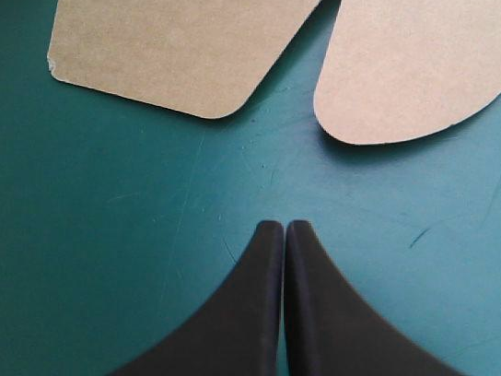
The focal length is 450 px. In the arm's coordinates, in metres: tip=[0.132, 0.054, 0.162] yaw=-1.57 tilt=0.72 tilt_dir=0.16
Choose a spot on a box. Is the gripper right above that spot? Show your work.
Box: pixel (426, 36)
Going straight down, the gripper lands at: (305, 271)
Gap right in the picture ≈ 0.058 m
Gap up in the picture ≈ 0.106 m
Picture right, in the arm's axes = (cos(yaw), sin(yaw)) = (cos(-1.57), sin(-1.57)) = (0.001, -1.000)
Picture up, in the arm's axes = (-sin(yaw), cos(yaw)) = (1.000, 0.001)
Move = gap right × picture right + gap up × picture up = 0.058 × (0.001, -1.000) + 0.106 × (1.000, 0.001) = (0.106, -0.058) m
New position = tip + move = (0.132, 0.054) + (0.106, -0.058) = (0.238, -0.004) m
Distance to move = √(0.106² + (-0.058)²) = 0.121 m
Lined up (within 0.02 m)? 0.121 ≥ 0.02, so no
